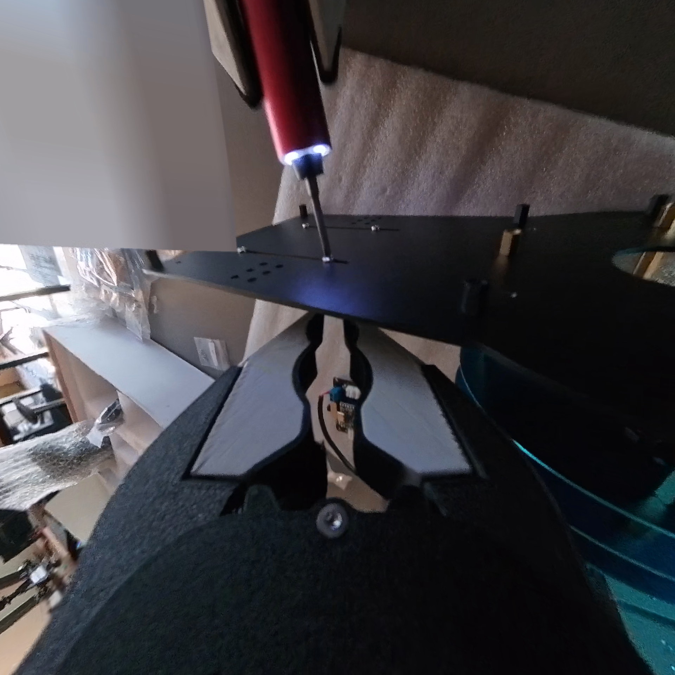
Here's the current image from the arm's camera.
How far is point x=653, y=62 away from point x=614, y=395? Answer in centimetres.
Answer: 17.5
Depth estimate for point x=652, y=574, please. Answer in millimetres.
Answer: 75
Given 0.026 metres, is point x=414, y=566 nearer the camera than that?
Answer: no
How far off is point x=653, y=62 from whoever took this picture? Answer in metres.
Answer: 0.123
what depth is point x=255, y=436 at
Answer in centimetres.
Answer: 7.1
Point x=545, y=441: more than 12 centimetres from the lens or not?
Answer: no
